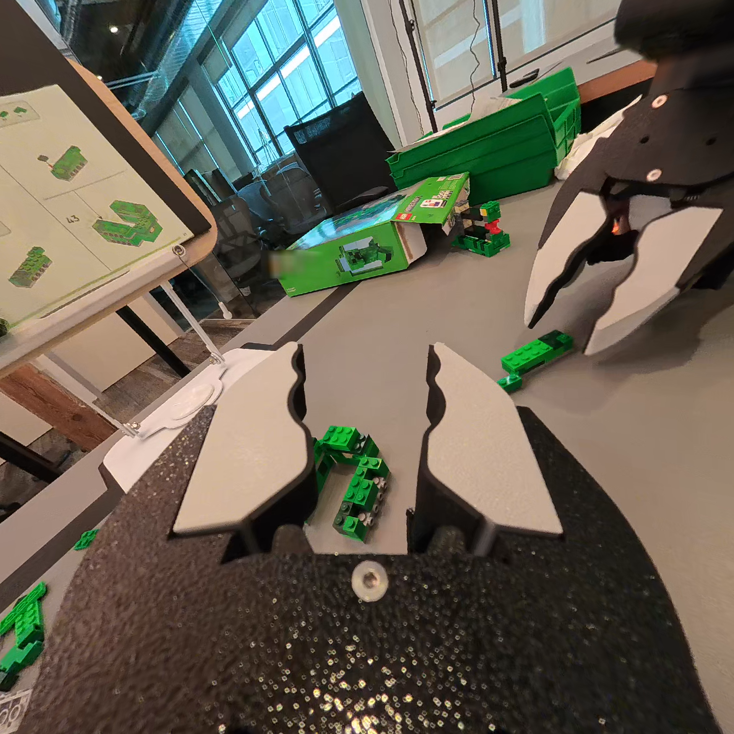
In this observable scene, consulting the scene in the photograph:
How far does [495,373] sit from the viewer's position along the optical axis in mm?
244

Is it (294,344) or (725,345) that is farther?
(725,345)

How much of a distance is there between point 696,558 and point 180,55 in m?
6.44

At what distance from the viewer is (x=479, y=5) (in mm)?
2972

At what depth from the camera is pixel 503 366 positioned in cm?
23.3

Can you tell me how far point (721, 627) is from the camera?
4.30 inches

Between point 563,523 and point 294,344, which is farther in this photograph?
point 294,344

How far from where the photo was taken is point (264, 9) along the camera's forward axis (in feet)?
12.80

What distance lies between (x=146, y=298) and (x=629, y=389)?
3.94 m

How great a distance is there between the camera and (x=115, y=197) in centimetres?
32.6

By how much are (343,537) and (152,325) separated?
152.51 inches

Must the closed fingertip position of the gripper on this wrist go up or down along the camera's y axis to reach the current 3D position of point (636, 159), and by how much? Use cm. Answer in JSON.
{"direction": "up", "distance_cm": 11.3}

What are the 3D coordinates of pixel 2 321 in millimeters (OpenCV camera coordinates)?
(-290, -36, 245)

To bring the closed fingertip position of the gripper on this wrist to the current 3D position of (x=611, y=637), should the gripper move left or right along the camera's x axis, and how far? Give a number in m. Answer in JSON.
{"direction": "right", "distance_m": 0.037}

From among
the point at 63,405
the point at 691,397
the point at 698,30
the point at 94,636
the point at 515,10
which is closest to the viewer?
the point at 94,636

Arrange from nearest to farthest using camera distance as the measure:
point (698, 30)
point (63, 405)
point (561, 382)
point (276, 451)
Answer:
point (276, 451)
point (698, 30)
point (561, 382)
point (63, 405)

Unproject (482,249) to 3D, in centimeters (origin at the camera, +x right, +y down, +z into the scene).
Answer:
(15.3, -15.7, 40.9)

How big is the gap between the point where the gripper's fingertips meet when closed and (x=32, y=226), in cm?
36.0

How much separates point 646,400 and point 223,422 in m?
0.23

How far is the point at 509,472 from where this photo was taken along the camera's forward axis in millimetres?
72

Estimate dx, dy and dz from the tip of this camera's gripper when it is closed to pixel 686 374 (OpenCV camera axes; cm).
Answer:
(18.9, 1.3, 3.9)

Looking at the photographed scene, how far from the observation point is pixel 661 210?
19.2 cm

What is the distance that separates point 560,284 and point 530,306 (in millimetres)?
23

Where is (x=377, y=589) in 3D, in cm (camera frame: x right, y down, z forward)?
(0.2, 3.8, 5.2)

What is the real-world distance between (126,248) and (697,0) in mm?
429

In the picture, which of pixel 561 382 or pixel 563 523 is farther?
pixel 561 382

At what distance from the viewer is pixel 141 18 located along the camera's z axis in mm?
3578
